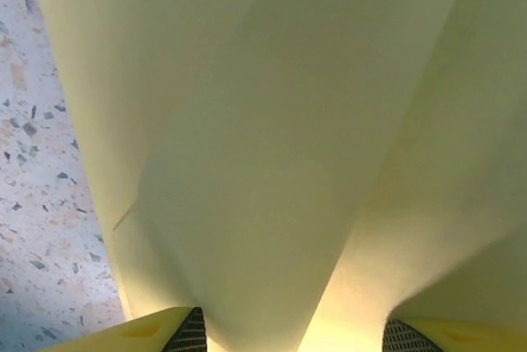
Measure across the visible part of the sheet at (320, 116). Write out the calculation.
Real size ~ 3.0 cm
Edge pixels: (215, 68), (387, 147)
Apparent size = sqrt((387 - 215)**2 + (147 - 68)**2) = 189 px
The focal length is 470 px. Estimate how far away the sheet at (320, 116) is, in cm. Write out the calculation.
Distance = focal length * real size / apparent size = 470 * 3.0 / 189 = 7.5 cm
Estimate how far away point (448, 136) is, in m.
0.069
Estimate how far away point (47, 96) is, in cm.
9.1
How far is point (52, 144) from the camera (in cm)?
9.6
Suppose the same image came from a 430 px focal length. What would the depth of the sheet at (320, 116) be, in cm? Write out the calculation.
Distance = focal length * real size / apparent size = 430 * 3.0 / 189 = 6.8 cm
